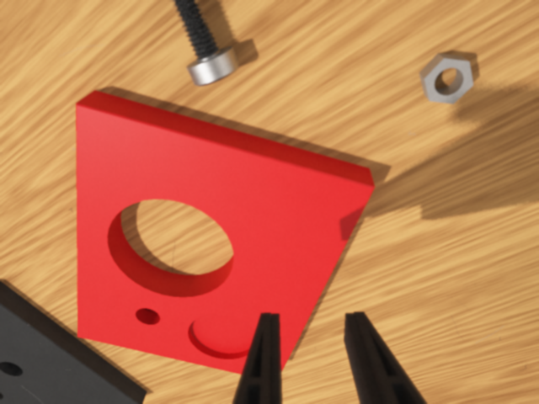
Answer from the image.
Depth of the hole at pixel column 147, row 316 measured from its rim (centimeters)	0.7
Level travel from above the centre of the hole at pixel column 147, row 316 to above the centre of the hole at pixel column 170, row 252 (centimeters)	4.2
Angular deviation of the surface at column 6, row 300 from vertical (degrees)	0
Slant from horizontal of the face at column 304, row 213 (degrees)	0
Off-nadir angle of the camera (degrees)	34
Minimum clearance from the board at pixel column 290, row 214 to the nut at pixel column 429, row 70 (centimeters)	3.1
